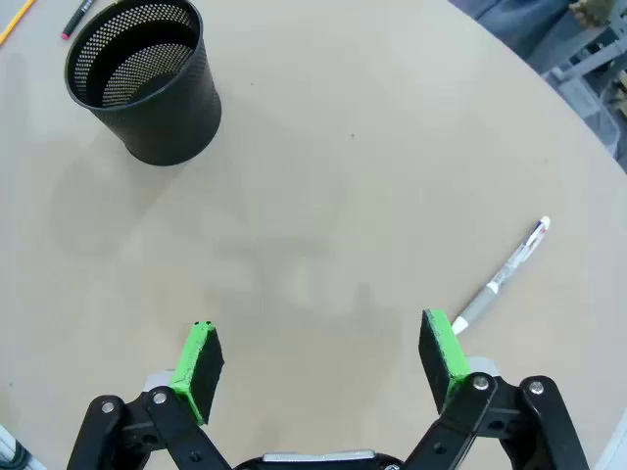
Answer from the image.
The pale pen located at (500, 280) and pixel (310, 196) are 171 mm apart.
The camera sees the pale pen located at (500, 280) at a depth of 267 mm.
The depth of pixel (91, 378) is 217 mm.
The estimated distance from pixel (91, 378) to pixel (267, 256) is 167 mm.
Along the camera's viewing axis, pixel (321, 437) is 237 mm out.
